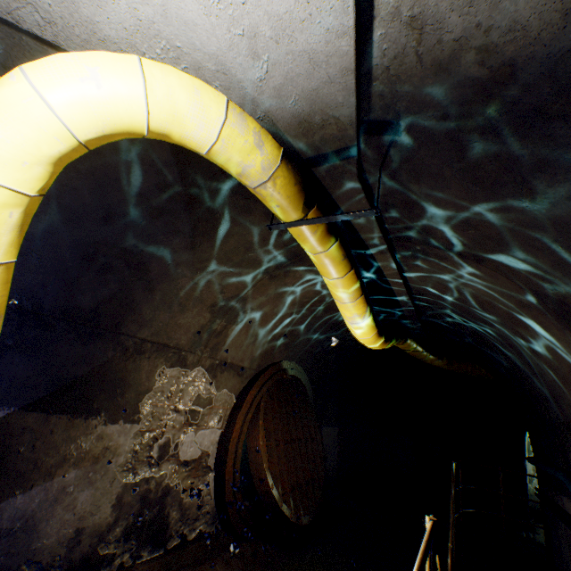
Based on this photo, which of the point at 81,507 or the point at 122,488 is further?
the point at 122,488

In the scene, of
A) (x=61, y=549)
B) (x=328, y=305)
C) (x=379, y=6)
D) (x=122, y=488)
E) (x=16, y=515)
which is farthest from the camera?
(x=328, y=305)

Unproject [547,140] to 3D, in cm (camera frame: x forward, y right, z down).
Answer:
(147, 135, -74)

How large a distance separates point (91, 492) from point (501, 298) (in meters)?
4.88

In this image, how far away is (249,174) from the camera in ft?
7.04

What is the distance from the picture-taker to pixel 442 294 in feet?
13.9

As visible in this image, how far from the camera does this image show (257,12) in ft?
4.83

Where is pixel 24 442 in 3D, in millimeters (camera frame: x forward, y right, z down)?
(2711, -2478, 1487)

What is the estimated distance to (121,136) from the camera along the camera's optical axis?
1.72 meters

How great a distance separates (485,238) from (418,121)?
1200mm

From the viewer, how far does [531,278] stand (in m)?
2.37

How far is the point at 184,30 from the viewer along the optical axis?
63.7 inches

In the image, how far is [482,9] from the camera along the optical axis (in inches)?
49.7

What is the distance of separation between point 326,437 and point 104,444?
639 cm

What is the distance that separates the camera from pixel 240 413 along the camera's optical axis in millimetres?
4723

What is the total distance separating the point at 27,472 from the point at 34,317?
146 centimetres

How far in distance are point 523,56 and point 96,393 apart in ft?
13.9

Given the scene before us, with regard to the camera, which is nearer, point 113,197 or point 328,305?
point 113,197

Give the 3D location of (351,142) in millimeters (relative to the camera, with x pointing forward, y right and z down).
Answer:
(2102, 483, -1054)

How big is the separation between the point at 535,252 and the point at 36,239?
4.25 m

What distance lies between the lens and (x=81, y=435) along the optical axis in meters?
2.99

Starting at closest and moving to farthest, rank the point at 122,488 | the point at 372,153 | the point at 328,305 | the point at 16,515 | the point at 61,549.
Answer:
the point at 372,153 < the point at 16,515 < the point at 61,549 < the point at 122,488 < the point at 328,305

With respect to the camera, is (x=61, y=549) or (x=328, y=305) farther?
(x=328, y=305)
